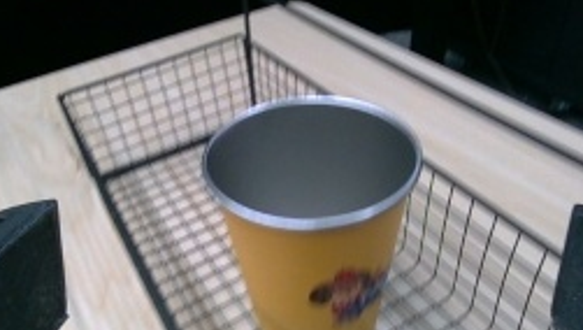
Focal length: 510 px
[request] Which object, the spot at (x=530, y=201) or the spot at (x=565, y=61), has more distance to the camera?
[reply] spot at (x=565, y=61)
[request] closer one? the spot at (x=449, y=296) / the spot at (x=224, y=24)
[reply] spot at (x=449, y=296)
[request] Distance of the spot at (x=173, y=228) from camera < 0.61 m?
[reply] yes
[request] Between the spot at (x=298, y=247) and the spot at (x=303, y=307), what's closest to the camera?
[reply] spot at (x=298, y=247)
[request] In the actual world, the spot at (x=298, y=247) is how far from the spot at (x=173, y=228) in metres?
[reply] 0.18
